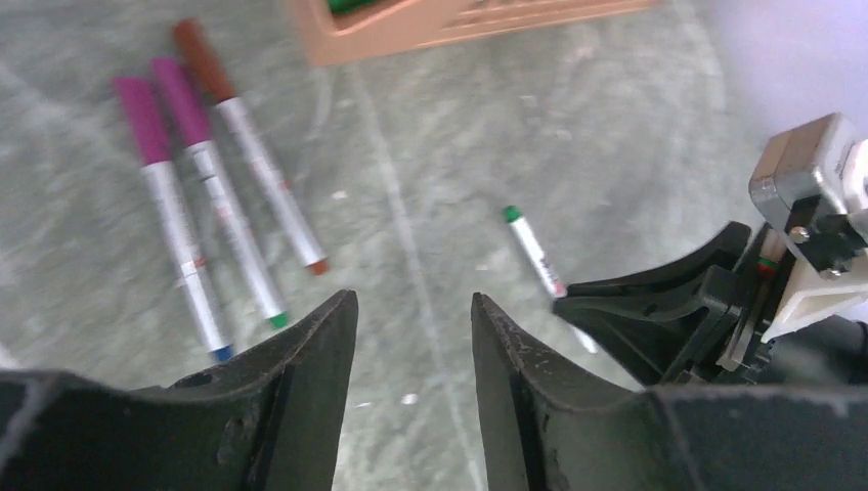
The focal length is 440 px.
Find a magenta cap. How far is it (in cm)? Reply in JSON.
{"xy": [176, 87], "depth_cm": 20.7}
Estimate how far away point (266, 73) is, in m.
0.236
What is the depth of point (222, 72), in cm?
22.5
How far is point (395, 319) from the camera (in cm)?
27.0
